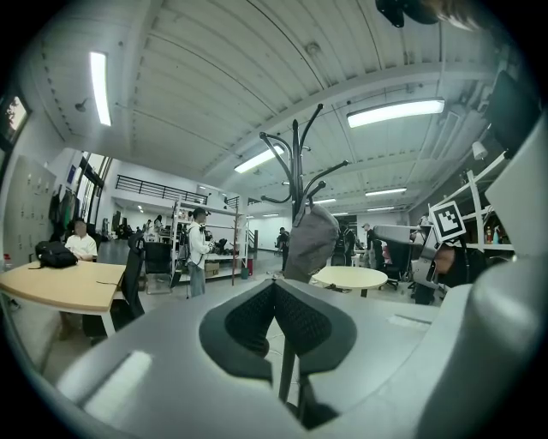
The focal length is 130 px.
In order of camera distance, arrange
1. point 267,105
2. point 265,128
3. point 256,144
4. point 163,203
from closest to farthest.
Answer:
point 267,105, point 265,128, point 256,144, point 163,203

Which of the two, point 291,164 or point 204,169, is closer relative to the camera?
point 291,164

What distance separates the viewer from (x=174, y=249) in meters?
2.169

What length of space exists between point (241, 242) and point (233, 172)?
6.867ft

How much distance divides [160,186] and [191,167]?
4153mm

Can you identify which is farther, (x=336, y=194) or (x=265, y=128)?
(x=336, y=194)

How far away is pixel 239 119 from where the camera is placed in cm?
163.1

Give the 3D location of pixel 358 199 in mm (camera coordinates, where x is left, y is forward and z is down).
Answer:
(-3162, 4251, -685)

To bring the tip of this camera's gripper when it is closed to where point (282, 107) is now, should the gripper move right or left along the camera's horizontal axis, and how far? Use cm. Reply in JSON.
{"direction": "right", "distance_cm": 12.9}

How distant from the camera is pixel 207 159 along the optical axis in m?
2.633

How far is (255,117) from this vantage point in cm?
159.8

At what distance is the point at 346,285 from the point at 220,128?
274.1 cm

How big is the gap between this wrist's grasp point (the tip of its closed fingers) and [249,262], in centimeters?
378.3

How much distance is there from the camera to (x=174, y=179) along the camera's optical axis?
18.410ft

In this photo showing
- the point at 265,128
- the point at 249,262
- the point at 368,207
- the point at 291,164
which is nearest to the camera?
the point at 291,164

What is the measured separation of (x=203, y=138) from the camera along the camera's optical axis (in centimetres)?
194.7

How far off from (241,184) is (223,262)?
2.643 metres

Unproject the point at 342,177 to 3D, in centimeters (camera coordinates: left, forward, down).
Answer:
(-192.6, 326.3, -111.3)

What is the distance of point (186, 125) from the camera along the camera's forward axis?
1.602 meters

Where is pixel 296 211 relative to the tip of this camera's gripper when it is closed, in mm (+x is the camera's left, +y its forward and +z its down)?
(-76, 338, -76)

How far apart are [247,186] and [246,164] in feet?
6.834

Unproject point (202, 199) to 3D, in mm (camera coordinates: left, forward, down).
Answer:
(4729, 8020, -1244)

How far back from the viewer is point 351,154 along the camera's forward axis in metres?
2.281

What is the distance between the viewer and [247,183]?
13.320 feet

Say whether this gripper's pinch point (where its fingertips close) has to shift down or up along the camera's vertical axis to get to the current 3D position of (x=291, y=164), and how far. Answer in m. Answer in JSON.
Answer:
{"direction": "up", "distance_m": 0.267}

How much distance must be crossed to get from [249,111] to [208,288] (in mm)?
3323
